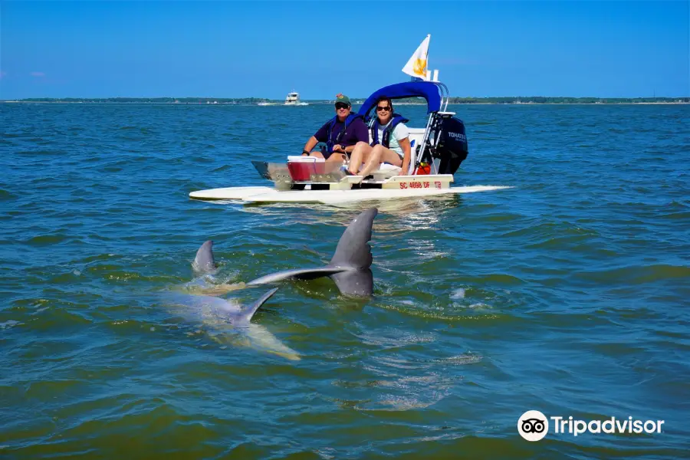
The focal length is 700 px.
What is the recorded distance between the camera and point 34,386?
15.1ft

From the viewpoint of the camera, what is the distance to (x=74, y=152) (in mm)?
20797

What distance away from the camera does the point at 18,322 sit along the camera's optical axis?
19.1ft

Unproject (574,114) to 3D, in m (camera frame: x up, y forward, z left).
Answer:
(11.78, 71.19, -23.45)

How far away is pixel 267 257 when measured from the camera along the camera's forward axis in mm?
8172

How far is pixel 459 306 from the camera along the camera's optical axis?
6.35m

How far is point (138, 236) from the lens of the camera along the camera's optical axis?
941 centimetres

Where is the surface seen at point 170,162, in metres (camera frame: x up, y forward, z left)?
(1.82, 18.94, 4.74)

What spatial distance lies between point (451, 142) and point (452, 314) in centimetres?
780

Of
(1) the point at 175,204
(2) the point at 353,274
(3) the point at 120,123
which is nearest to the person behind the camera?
(2) the point at 353,274

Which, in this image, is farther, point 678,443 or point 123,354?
point 123,354

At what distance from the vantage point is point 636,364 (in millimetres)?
5023

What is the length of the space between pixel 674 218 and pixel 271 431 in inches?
335

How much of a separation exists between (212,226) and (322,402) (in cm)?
617

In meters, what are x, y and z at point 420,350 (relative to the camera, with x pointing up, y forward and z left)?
(-0.92, 5.29, -0.57)

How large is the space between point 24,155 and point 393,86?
11.2 meters

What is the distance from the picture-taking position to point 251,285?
22.0 ft

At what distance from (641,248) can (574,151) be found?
600 inches

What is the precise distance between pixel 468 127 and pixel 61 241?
36.7m

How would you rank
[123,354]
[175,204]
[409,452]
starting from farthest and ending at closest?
[175,204] → [123,354] → [409,452]

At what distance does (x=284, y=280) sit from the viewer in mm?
6734

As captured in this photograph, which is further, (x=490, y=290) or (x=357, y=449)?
(x=490, y=290)

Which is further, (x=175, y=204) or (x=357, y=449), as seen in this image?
(x=175, y=204)
